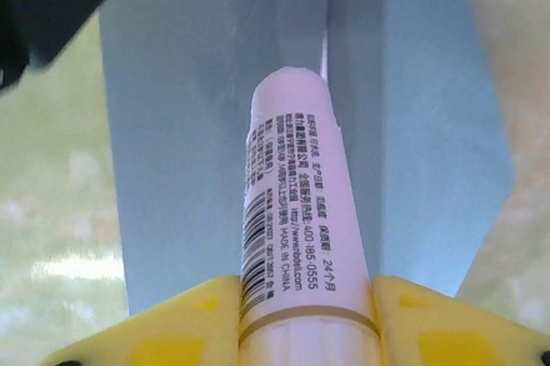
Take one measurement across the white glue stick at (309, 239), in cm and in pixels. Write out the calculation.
True size: about 2.3 cm
Edge pixels: (243, 239), (360, 239)
Size in the image = 360 - 243 = 117 px
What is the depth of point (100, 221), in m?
0.205
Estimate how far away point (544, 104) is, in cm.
19.1
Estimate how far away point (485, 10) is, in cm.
18.4
